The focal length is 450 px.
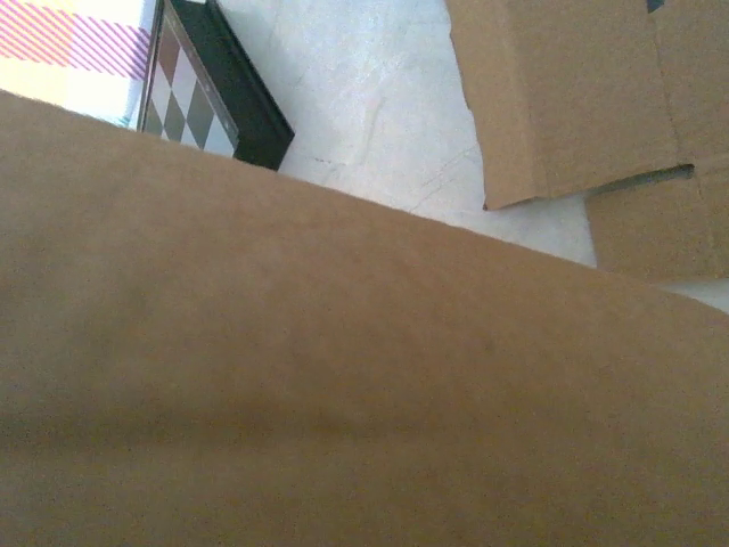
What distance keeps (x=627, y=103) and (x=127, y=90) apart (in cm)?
61.0

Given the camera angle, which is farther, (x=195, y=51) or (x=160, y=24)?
(x=160, y=24)

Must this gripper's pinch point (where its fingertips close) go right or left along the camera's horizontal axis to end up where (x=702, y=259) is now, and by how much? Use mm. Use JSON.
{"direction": "right", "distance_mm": 110}

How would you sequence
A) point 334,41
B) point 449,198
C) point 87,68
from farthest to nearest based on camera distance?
point 87,68, point 334,41, point 449,198

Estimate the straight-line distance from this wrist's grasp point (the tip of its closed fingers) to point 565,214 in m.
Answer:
0.134

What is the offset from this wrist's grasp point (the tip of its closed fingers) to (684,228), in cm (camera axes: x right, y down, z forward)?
(10.5, -5.0, 5.3)

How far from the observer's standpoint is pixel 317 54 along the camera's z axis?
286mm

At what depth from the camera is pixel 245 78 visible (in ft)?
1.098

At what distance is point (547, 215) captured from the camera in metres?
0.186

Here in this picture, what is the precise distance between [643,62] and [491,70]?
5.5 centimetres

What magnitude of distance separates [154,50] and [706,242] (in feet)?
1.412

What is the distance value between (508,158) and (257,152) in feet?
0.629

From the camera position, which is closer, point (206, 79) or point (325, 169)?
point (325, 169)

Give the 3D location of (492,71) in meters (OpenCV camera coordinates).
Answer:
(0.053, -0.081, 0.178)

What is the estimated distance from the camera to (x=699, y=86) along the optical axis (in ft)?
0.437

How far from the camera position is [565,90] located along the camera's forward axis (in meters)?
0.156

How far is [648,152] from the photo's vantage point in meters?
0.144

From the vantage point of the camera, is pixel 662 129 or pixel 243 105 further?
pixel 243 105

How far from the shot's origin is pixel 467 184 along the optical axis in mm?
214

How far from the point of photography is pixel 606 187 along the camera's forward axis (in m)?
0.164

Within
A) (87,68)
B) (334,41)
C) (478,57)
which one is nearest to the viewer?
(478,57)

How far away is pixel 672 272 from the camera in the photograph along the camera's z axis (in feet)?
0.500

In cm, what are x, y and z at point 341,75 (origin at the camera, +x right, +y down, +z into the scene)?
(-1.1, -12.1, 27.1)

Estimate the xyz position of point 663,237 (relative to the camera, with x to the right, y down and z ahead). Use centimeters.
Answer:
(10.4, -1.3, 15.1)

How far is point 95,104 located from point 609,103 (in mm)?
637

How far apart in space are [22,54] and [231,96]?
0.337 metres
